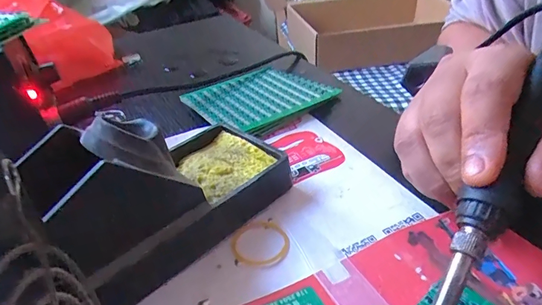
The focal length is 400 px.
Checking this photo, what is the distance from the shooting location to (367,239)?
0.220 m

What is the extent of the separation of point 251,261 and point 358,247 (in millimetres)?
58

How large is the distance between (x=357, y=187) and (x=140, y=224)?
0.442 ft

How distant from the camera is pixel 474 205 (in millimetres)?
165

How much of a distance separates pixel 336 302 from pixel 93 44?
1.280 feet

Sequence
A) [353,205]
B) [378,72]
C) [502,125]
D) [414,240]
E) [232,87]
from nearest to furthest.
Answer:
[502,125] → [414,240] → [353,205] → [232,87] → [378,72]

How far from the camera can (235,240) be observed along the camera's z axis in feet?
0.738

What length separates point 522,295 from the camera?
184mm

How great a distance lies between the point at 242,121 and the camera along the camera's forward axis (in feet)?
1.026

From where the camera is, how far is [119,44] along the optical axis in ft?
1.751

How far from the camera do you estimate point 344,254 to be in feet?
0.694

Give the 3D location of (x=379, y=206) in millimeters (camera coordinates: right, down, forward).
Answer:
(66, 33, 240)

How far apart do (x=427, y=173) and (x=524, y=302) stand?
0.071m

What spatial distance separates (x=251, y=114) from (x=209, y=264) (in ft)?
0.466

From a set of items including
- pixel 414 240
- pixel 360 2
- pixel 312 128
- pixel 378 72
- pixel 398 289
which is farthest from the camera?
pixel 360 2

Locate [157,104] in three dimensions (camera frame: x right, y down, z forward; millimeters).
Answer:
(-105, -45, 369)

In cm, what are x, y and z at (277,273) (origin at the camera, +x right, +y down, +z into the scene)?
(0.3, 6.3, 20.5)

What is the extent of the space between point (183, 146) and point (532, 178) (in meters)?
0.198

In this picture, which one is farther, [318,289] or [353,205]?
[353,205]

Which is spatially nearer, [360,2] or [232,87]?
[232,87]

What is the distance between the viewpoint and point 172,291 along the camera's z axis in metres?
0.201

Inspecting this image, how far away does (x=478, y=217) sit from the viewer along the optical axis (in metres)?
0.162

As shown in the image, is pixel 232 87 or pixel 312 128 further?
pixel 232 87
